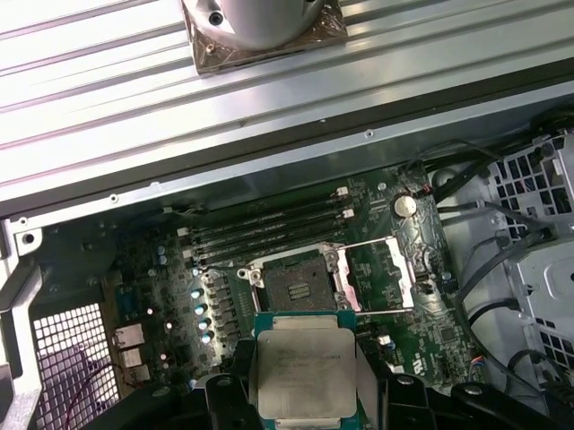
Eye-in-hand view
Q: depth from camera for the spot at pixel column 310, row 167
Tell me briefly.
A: Estimated at 10.3 in.
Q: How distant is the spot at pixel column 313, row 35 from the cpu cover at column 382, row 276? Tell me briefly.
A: Straight line: 9.7 in.
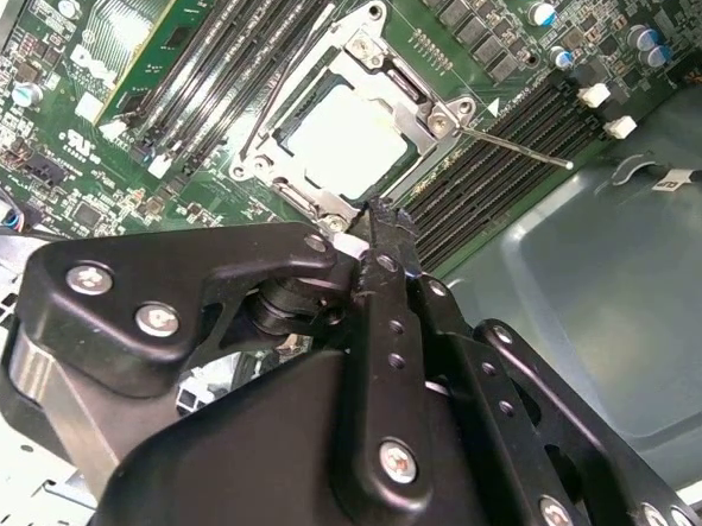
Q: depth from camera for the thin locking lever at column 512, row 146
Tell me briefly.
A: Estimated at 8.2 in.
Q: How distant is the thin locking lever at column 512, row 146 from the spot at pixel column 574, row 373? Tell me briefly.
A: Straight line: 3.9 in.
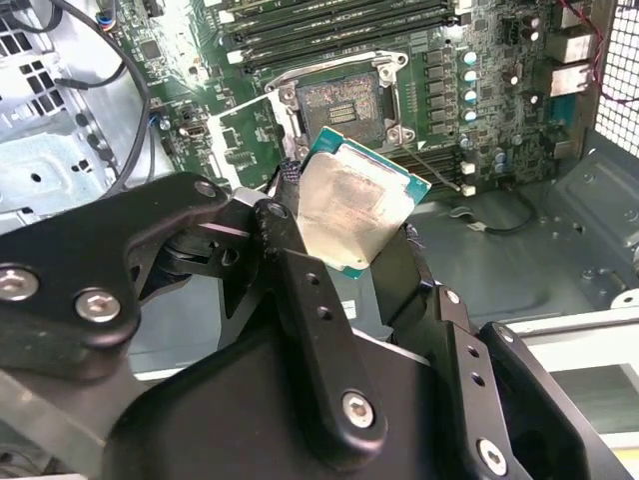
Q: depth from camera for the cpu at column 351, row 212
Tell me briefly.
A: Estimated at 5.7 in.
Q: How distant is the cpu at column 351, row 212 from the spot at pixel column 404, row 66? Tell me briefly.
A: Straight line: 7.0 in.
